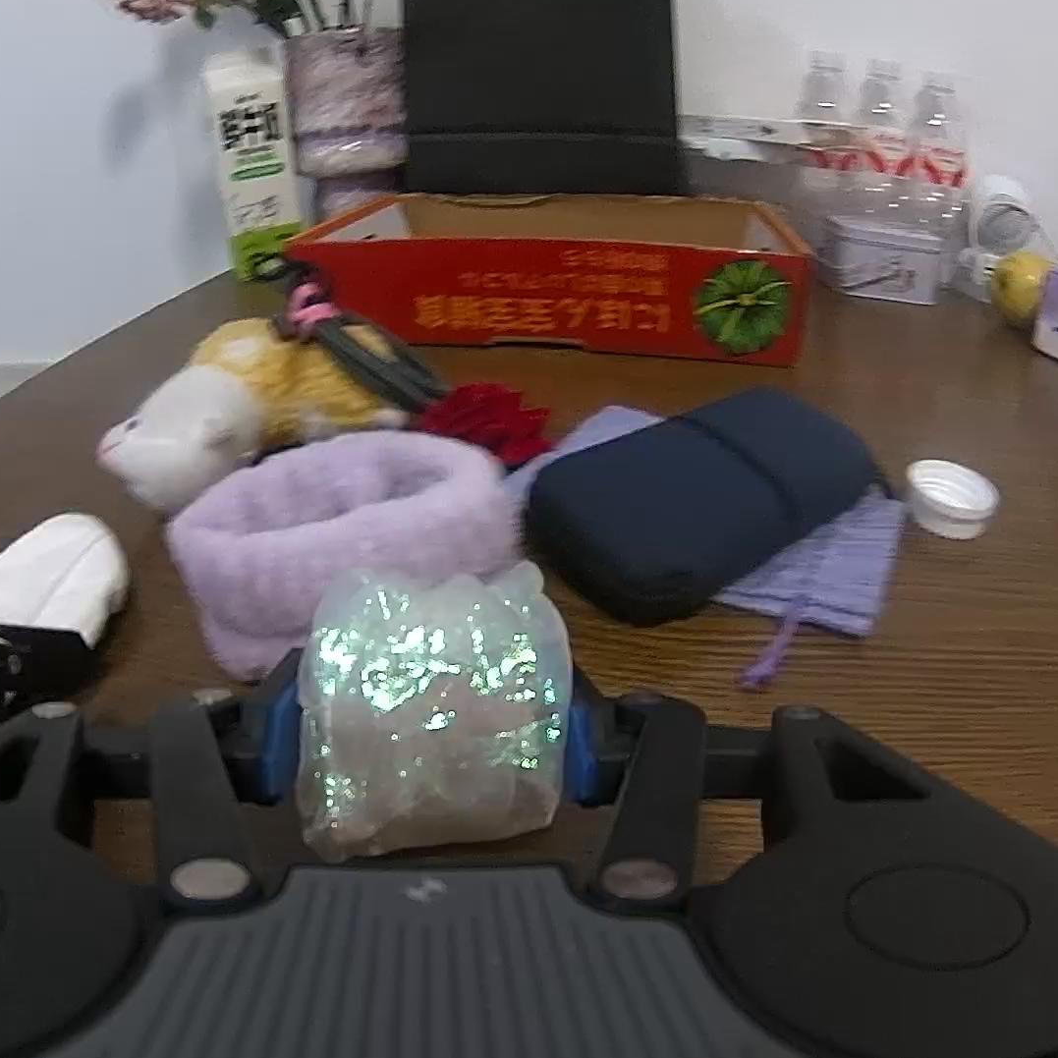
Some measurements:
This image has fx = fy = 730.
In this photo, the way the navy pouch must go, left or right, to reach the glittery bag located at <433, 695> is left.
Looking at the image, the navy pouch is positioned relative to the yellow-green fruit located at <1017, 273> in this vertical direction: down.
Moving the glittery bag located at <433, 695> over to the yellow-green fruit located at <1017, 273> requires a horizontal shift in the frame to the right.
